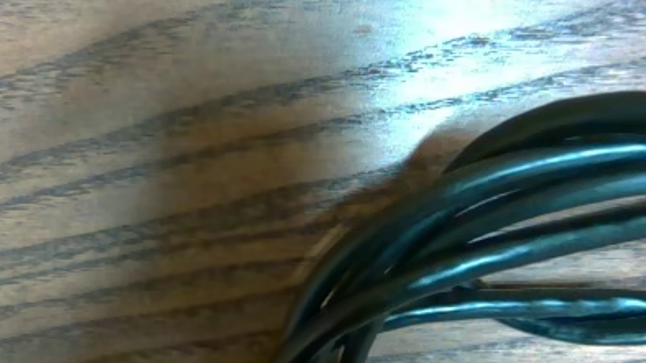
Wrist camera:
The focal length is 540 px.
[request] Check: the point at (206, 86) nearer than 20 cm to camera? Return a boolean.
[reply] True
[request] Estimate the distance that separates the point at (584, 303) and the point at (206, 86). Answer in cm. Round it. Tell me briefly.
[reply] Estimated: 7 cm.
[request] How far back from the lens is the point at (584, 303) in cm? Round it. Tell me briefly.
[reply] 9 cm from the camera.
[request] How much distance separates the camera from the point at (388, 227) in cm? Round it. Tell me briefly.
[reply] 9 cm, roughly.
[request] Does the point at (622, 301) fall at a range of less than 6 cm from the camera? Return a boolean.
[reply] False
